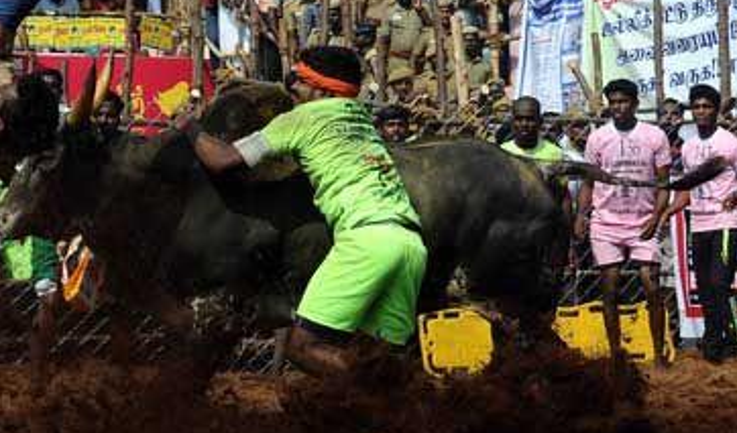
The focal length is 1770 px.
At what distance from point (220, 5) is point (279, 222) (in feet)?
41.5

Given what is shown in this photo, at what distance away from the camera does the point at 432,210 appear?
24.0ft

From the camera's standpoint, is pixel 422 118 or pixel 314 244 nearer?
pixel 314 244

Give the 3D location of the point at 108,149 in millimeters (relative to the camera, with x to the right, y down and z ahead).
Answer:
(-1030, -267, 6977)

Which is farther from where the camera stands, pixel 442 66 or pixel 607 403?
pixel 442 66

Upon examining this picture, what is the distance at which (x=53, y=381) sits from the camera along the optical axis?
775 cm

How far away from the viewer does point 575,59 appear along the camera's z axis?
634 inches

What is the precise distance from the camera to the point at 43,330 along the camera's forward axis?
8.62 m

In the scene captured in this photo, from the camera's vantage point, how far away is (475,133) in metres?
11.6

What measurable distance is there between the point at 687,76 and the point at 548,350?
8022 mm

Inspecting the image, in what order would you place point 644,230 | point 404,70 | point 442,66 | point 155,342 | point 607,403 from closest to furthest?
point 607,403
point 155,342
point 644,230
point 442,66
point 404,70

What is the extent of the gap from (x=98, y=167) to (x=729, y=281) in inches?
237

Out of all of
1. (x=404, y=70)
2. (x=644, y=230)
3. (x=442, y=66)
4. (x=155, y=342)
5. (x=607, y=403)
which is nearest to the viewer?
(x=607, y=403)

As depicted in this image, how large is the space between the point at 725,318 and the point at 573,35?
5.04 meters

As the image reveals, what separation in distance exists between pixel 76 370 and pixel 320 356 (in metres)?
2.00

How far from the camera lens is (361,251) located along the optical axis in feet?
21.0

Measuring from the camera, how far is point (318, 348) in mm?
6404

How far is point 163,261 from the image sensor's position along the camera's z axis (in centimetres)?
696

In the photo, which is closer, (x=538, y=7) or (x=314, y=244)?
(x=314, y=244)

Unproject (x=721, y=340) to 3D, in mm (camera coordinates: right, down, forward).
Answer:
(2301, 810, 11700)

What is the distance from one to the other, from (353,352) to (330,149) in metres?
0.75

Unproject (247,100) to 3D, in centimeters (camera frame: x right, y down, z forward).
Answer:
(-49, -47, 716)

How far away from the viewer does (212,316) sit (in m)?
6.95
